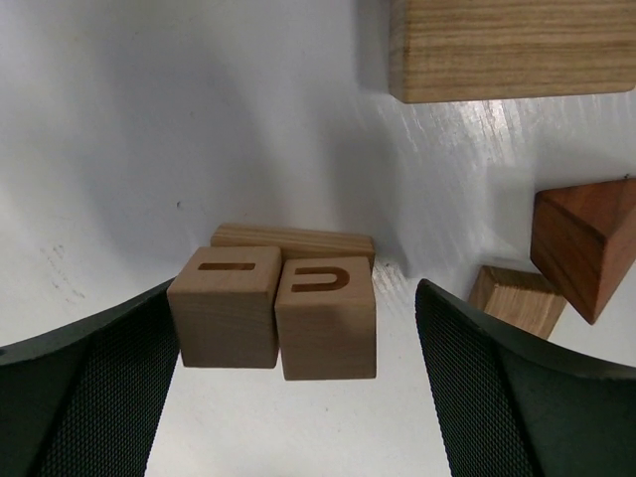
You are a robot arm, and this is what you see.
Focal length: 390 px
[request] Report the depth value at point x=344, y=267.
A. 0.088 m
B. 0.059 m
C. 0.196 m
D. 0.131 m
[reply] D.
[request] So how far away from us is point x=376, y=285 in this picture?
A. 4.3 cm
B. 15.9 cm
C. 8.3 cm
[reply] B.
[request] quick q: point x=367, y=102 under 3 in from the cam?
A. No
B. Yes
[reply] A.
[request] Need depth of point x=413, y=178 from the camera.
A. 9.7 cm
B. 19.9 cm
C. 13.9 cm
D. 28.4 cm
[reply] C.
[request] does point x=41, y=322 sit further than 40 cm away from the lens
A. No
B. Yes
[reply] A.
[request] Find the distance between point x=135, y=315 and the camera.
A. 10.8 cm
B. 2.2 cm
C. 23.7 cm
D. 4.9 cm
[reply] A.
